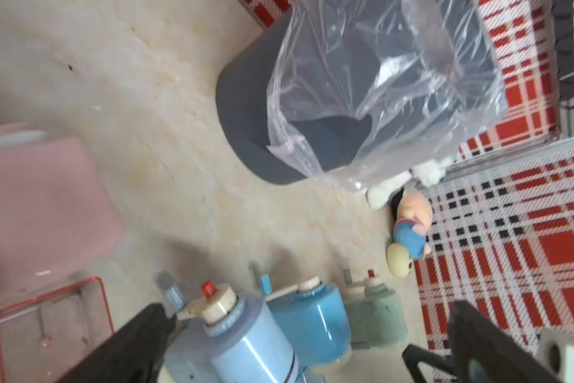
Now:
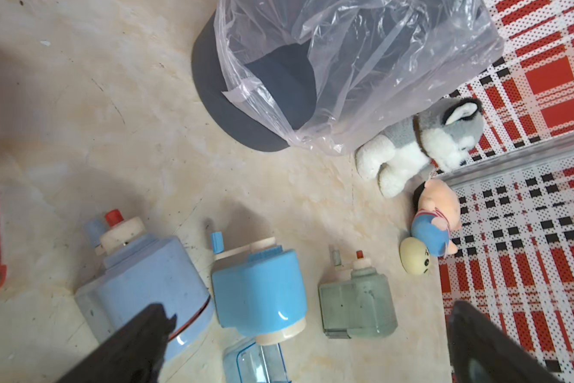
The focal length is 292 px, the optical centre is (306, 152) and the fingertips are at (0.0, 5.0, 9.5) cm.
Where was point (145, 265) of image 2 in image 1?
[253, 333]
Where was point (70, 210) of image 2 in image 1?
[144, 276]
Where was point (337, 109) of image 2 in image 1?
[369, 160]
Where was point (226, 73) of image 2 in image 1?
[273, 130]
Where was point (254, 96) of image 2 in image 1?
[297, 149]
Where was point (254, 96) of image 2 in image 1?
[297, 150]
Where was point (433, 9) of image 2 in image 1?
[470, 99]
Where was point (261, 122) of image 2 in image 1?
[296, 167]
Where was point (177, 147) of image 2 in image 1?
[216, 194]
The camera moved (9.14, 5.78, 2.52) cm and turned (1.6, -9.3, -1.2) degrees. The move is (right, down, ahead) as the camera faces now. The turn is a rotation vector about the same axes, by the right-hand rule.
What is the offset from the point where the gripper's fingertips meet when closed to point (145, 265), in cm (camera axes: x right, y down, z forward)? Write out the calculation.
In image 1: (253, 333)
Lens distortion: small
Without the rotation = (253, 333) rotated by (-1.6, 9.3, 1.2) degrees = (297, 341)
Parallax in x = 297 - 145 = 152 px
Pixels from centre = 297 - 306 = -9 px
Depth = (focal length * move right - pixels from centre * move ahead) / parallax = (292 * 9.14 - (-9) * 2.52) / 152 = (2668.88 - (-22.68)) / 152 = 2691.56 / 152 = 17.7 cm
Right of the camera ~ -9.8 cm
Down from the camera ~ 6.4 cm
From the fingertips = (right, down, depth) - fingertips = (-9.8, 6.4, 17.7) - (0.0, 5.0, 9.5) = (-9.8, 1.4, 8.2) cm
Is that point where the fingertips would close? no
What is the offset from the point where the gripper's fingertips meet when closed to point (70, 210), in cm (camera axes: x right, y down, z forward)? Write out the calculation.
In image 1: (144, 276)
Lens distortion: small
Without the rotation = (144, 276) rotated by (-1.6, 9.3, 1.2) degrees = (197, 274)
Parallax in x = 197 - 70 = 127 px
Pixels from centre = 197 - 306 = -109 px
Depth = (focal length * move right - pixels from centre * move ahead) / parallax = (292 * 9.14 - (-109) * 2.52) / 127 = (2668.88 - (-274.68)) / 127 = 2943.56 / 127 = 23.2 cm
Right of the camera ~ -18.8 cm
Down from the camera ~ 4.3 cm
From the fingertips = (right, down, depth) - fingertips = (-18.8, 4.3, 23.2) - (0.0, 5.0, 9.5) = (-18.8, -0.7, 13.7) cm
Is that point where the fingertips would close? no
